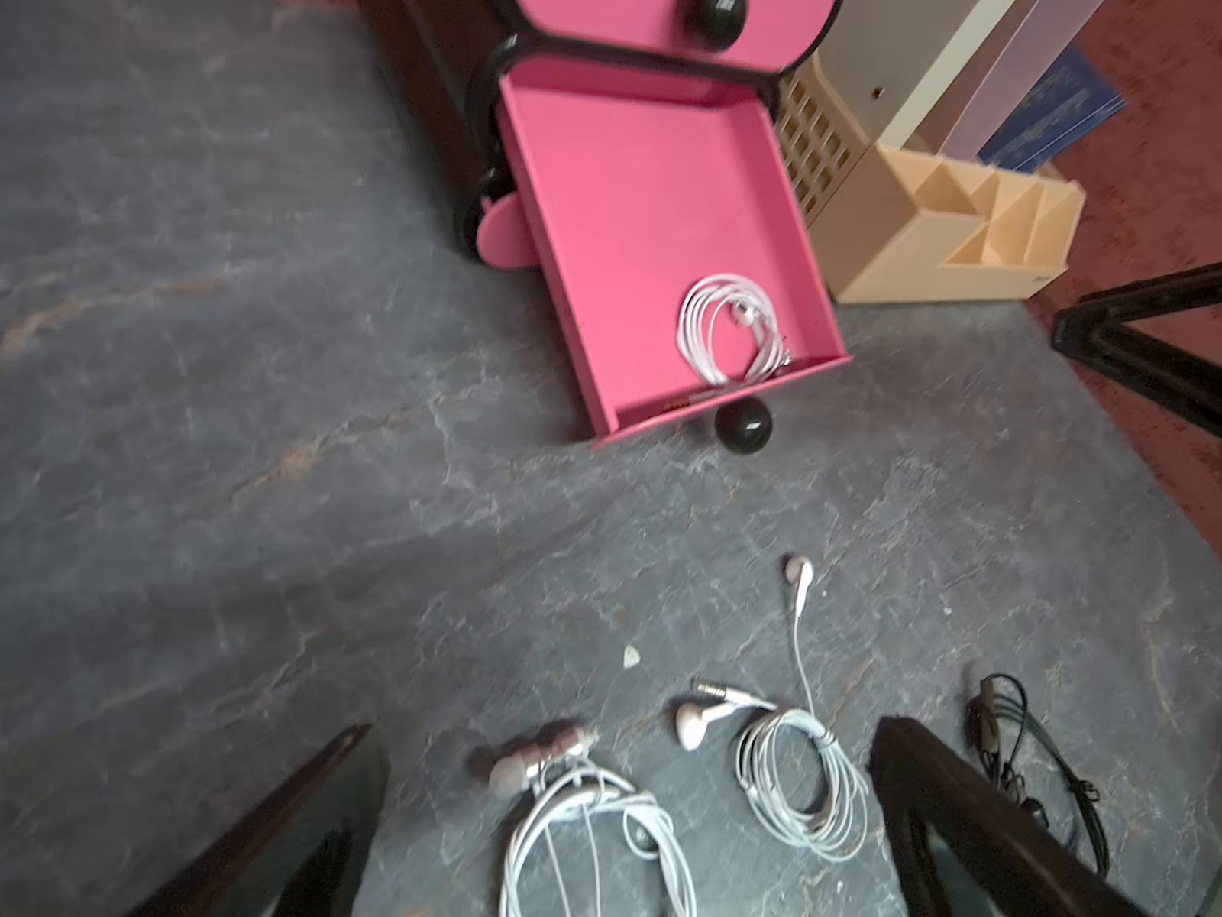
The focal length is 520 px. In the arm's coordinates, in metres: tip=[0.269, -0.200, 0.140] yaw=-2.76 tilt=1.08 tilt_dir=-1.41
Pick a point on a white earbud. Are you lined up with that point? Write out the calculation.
White earbud: pixel (796, 571)
Spot straight below the gripper: (511, 775)
Gap right in the picture: about 0.148 m
Gap up in the picture: about 0.093 m
Picture right, in the arm's axes = (cos(yaw), sin(yaw)) = (cos(-2.76), sin(-2.76)) = (-0.928, -0.372)
Picture up, in the arm's axes = (-sin(yaw), cos(yaw)) = (0.372, -0.928)
Move = gap right * picture right + gap up * picture up = 0.148 * (-0.928, -0.372) + 0.093 * (0.372, -0.928) = (-0.103, -0.141) m
New position = tip + move = (0.269, -0.200) + (-0.103, -0.141) = (0.166, -0.341) m
Distance to move = sqrt((-0.103)^2 + (-0.141)^2) = 0.175 m
Lined up (within 0.02 m)? 0.175 >= 0.02, so no
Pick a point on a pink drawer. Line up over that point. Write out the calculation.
Pink drawer: pixel (644, 154)
Spot straight below the gripper: (511, 775)
Gap right in the picture: about 0.029 m
Gap up in the picture: about 0.282 m
Picture right, in the arm's axes = (cos(yaw), sin(yaw)) = (cos(-2.76), sin(-2.76)) = (-0.928, -0.372)
Picture up, in the arm's axes = (-sin(yaw), cos(yaw)) = (0.372, -0.928)
Move = gap right * picture right + gap up * picture up = 0.029 * (-0.928, -0.372) + 0.282 * (0.372, -0.928) = (0.078, -0.272) m
New position = tip + move = (0.269, -0.200) + (0.078, -0.272) = (0.347, -0.472) m
Distance to move = sqrt(0.078^2 + (-0.272)^2) = 0.283 m
Lined up to begin with (within 0.02 m)? 0.283 >= 0.02, so no
